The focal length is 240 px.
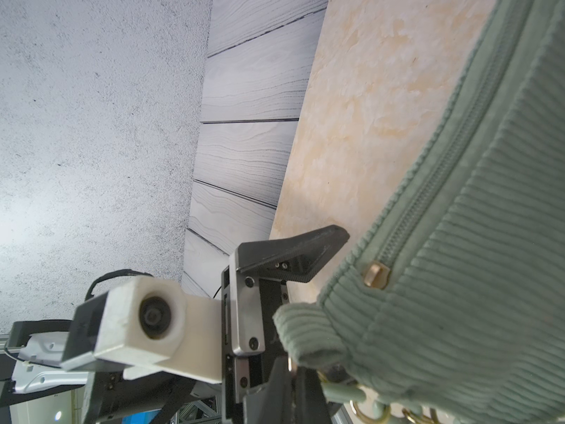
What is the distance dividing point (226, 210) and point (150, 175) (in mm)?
201

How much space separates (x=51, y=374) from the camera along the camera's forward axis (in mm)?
243

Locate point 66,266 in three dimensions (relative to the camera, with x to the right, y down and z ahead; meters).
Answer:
(-0.537, 0.127, 0.602)

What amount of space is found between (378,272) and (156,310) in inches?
3.98

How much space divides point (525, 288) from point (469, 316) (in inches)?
0.87

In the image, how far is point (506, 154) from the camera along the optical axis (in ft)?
0.245

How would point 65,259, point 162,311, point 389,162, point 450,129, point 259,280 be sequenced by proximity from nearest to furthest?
1. point 450,129
2. point 162,311
3. point 259,280
4. point 389,162
5. point 65,259

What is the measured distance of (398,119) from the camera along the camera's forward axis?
29.7 cm

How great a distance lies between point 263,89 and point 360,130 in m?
0.314

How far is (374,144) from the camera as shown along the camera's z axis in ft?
1.077

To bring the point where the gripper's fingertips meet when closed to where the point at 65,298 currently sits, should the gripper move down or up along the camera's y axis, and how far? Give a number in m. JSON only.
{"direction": "down", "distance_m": 0.153}

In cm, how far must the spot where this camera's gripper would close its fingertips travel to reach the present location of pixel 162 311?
6.7

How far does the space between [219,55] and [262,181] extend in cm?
28.1

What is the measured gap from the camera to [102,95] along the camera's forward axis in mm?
515

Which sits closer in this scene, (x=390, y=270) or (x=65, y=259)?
(x=390, y=270)

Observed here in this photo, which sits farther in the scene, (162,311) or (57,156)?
(57,156)

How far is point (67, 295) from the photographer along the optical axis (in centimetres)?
62.5

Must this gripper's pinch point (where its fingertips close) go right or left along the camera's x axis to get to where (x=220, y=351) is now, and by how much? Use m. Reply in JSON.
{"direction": "left", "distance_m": 0.043}

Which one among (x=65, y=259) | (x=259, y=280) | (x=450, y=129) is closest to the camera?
(x=450, y=129)

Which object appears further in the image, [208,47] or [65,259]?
[65,259]

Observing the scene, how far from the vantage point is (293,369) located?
0.264 ft

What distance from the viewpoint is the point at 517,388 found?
0.083 metres

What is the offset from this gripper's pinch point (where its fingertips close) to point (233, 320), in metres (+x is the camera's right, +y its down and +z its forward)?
(-0.033, 0.006, 0.051)

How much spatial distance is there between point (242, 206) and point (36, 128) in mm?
437

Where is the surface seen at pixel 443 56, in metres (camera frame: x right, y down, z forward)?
(0.169, -0.152, 0.252)

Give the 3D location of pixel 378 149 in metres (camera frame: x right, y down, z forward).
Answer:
(0.130, -0.077, 0.319)

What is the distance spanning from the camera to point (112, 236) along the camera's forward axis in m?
0.620
